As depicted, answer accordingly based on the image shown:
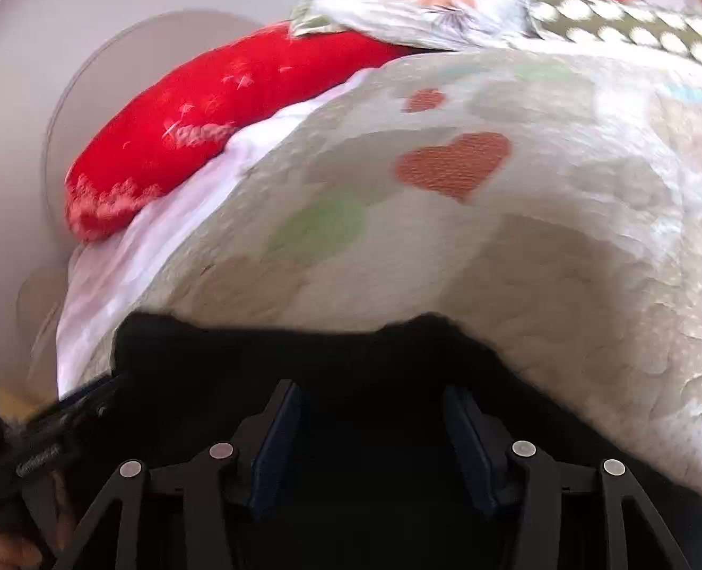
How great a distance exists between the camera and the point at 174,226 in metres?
0.446

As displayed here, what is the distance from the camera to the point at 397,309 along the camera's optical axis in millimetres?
158

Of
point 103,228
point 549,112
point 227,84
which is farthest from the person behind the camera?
point 103,228

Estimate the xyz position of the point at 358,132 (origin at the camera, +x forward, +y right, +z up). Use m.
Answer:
(0.318, 0.006, 0.161)

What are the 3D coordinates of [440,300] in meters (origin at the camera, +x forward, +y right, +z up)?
(0.150, 0.042, -0.007)

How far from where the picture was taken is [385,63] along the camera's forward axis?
51.7cm

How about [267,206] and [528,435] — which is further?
[267,206]

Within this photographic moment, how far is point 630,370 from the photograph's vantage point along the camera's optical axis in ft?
0.282

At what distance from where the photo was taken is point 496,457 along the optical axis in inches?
2.54

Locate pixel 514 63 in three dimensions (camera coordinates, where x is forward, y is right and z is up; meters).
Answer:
(0.285, 0.187, 0.266)

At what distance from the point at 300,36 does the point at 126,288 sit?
546 millimetres

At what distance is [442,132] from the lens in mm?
248

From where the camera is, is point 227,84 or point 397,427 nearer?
point 397,427

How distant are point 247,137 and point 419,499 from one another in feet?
2.042

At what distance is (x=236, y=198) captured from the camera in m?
0.356

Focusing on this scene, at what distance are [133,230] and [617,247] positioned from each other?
82.1 cm

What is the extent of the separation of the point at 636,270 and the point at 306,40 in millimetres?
649

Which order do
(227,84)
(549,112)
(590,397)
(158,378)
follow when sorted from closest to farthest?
1. (590,397)
2. (158,378)
3. (549,112)
4. (227,84)

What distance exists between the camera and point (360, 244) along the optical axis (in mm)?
203

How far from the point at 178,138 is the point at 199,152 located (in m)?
0.060

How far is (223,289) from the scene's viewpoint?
248mm

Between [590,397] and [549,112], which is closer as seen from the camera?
[590,397]

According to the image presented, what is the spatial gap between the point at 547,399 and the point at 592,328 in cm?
4.0
